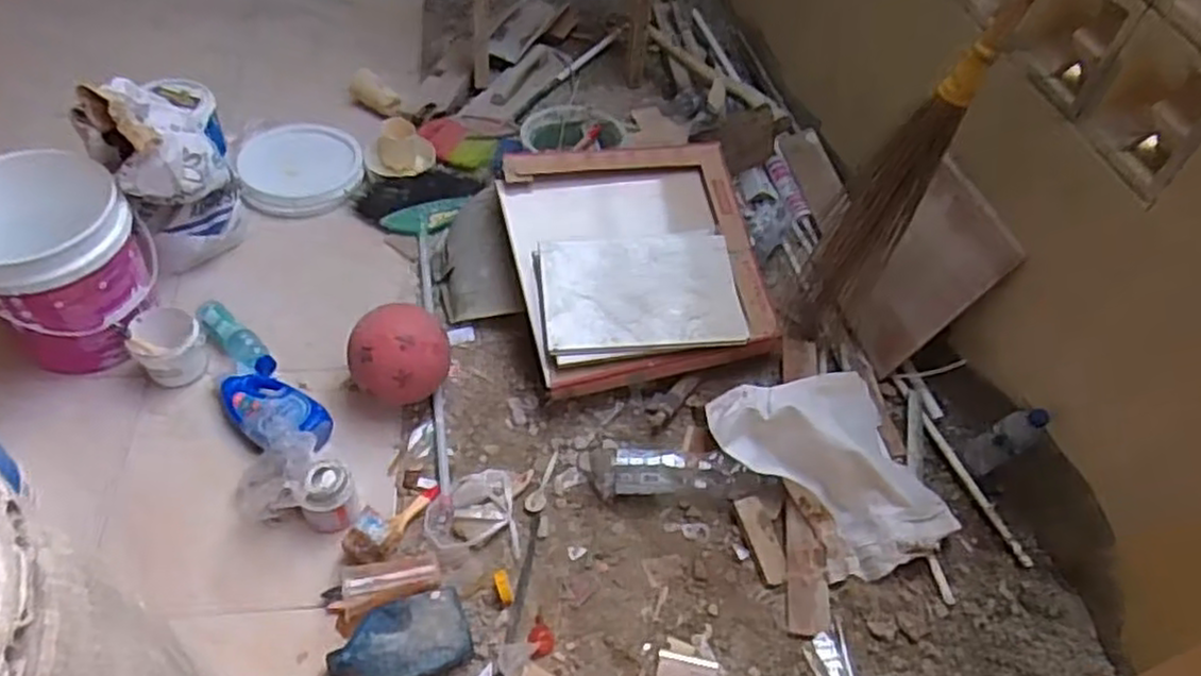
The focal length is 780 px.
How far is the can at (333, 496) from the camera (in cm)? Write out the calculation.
Edges: (330, 460), (330, 533)
Actual size across the view ≈ 12.7 cm
Size in the image = 533 - 460 = 73 px
Depth = focal length × actual size / size in the image = 780 × 12.7 / 73 = 135.7 cm
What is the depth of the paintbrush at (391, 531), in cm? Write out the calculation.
Edges: (347, 563), (440, 487)
Actual size across the view ≈ 21.3 cm
Size in the image = √((440 - 347)² + (563 - 487)²) = 120 px
Depth = focal length × actual size / size in the image = 780 × 21.3 / 120 = 138.4 cm
